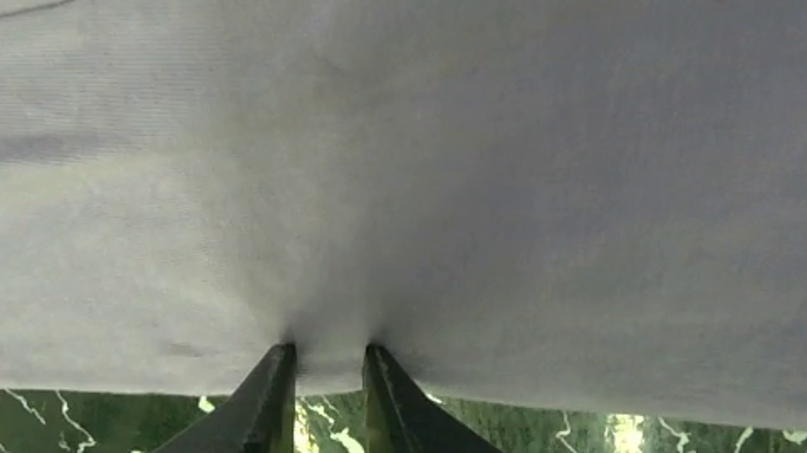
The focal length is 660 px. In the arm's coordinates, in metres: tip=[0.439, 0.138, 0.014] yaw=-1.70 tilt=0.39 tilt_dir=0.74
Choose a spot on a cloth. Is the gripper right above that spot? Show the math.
Cloth: at (140, 124)
Where the gripper would land: (327, 359)
Offset right in the picture ≈ -0.032 m
Offset up in the picture ≈ 0.056 m
Picture right, in the arm's axes = (cos(yaw), sin(yaw)) = (cos(-1.70), sin(-1.70)) = (-0.129, -0.992)
Picture up, in the arm's axes = (-sin(yaw), cos(yaw)) = (0.992, -0.129)
Move = offset right × picture right + offset up × picture up = -0.032 × (-0.129, -0.992) + 0.056 × (0.992, -0.129) = (0.060, 0.025) m
Target = tip + move = (0.439, 0.138) + (0.060, 0.025) = (0.499, 0.163) m
Length of the move = √(0.060² + 0.025²) = 0.065 m
Lined up (within 0.02 m)? 0.065 ≥ 0.02, so no
